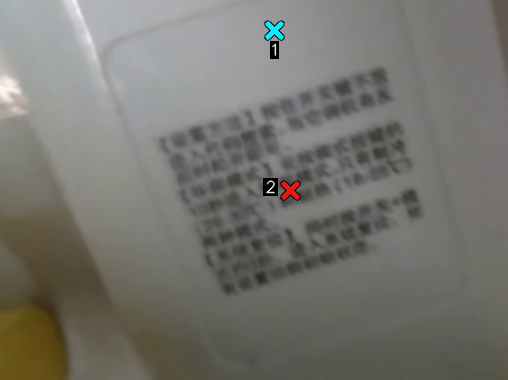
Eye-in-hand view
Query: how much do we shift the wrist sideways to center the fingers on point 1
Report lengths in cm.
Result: Left by 0.4cm.
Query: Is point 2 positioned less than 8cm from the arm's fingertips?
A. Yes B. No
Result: A
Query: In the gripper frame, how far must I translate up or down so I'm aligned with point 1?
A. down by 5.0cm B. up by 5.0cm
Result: B
